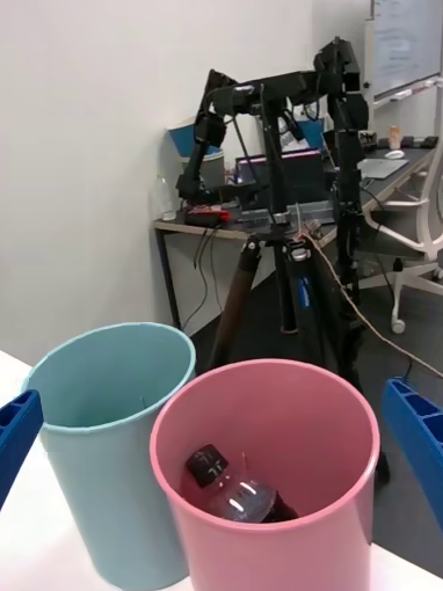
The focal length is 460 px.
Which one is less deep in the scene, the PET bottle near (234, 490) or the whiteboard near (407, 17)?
Comparing how far the PET bottle near (234, 490) and the whiteboard near (407, 17) are from the camera, the nearer is the PET bottle.
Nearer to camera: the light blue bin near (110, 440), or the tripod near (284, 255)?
Between the tripod near (284, 255) and the light blue bin near (110, 440), the nearer to the camera turns out to be the light blue bin.
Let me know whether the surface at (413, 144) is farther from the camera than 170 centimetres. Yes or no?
yes
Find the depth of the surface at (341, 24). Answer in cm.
The depth of the surface at (341, 24) is 305 centimetres.
